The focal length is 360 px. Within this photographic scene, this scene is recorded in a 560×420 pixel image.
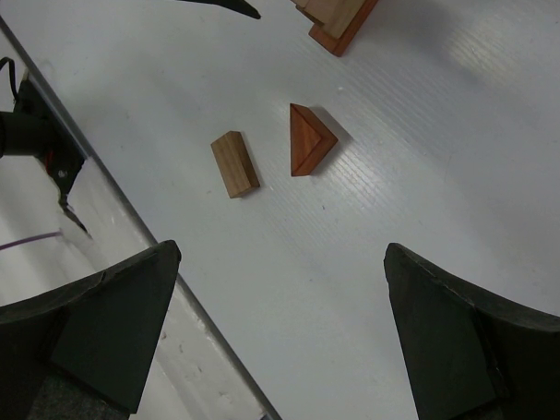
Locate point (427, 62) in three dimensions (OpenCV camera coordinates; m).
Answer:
(0.107, -0.107, 0.255)

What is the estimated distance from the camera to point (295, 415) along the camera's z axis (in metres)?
0.36

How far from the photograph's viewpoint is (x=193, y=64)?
1.262 feet

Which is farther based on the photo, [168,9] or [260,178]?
[168,9]

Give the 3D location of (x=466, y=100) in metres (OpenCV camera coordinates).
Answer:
(0.129, -0.076, 0.244)

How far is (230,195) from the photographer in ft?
1.17

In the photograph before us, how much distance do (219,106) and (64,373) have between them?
324 mm

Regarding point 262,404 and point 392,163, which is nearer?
point 392,163

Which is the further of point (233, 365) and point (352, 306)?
point (233, 365)

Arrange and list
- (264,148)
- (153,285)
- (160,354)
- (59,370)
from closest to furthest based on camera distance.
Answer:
(59,370)
(153,285)
(264,148)
(160,354)

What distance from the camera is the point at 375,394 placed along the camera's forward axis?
309mm

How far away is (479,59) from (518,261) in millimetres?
139

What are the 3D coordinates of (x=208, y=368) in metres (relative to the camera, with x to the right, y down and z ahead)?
(-0.081, 0.182, 0.419)

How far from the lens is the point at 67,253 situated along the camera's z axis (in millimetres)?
599

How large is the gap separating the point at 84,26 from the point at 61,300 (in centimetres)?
52.6

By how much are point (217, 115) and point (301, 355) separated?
25.3 cm

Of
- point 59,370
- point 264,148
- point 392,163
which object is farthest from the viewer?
point 264,148

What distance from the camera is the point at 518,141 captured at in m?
0.23

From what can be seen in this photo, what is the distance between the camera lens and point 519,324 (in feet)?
0.22

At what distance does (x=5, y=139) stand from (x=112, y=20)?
21.8 cm

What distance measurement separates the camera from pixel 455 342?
0.274 feet

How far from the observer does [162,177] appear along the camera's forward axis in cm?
43.3

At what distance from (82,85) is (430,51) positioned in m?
0.46
